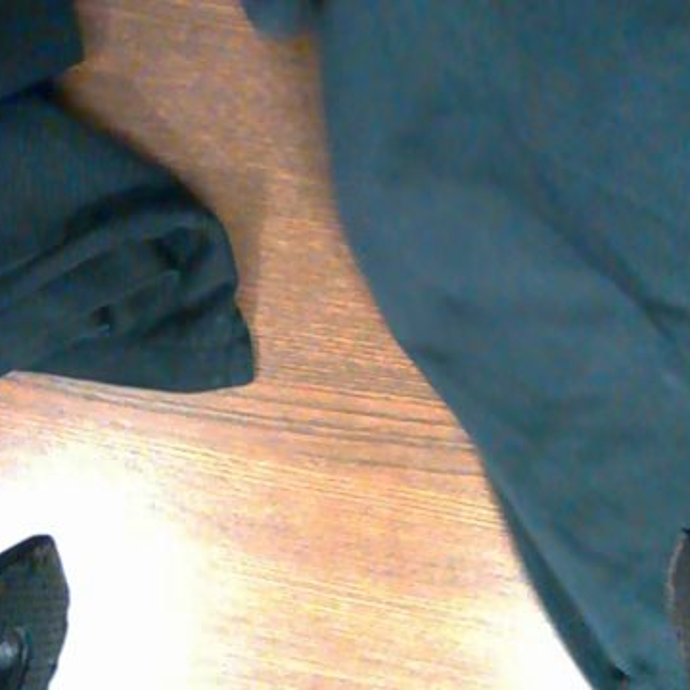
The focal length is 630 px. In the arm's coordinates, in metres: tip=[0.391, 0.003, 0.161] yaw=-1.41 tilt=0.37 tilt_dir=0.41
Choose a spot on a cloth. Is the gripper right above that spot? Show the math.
Cloth: at (658, 181)
Where the gripper would land: (408, 388)
Error right in the image ≈ 0.097 m
Error up in the image ≈ 0.086 m
Image right, in the arm's axes = (cos(yaw), sin(yaw)) = (cos(-1.41), sin(-1.41)) = (0.160, -0.987)
Image up, in the arm's axes = (-sin(yaw), cos(yaw)) = (0.987, 0.160)
Move = error right × image right + error up × image up = 0.097 × (0.160, -0.987) + 0.086 × (0.987, 0.160) = (0.100, -0.082) m
New position = tip + move = (0.391, 0.003) + (0.100, -0.082) = (0.491, -0.079) m
Length of the move = √(0.100² + (-0.082)²) = 0.129 m
Lined up (within 0.02 m)? 0.129 ≥ 0.02, so no
